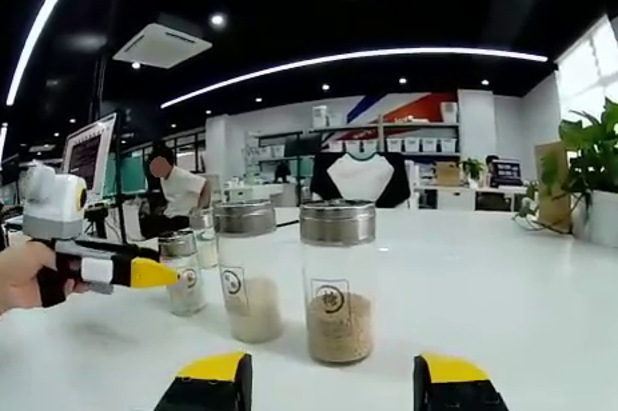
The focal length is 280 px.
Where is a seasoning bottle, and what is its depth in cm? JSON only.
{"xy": [176, 244], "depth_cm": 25.1}
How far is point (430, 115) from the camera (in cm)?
476.6
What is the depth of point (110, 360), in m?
0.171
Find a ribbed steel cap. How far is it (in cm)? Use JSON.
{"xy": [337, 223], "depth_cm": 17.7}
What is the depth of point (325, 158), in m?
1.359
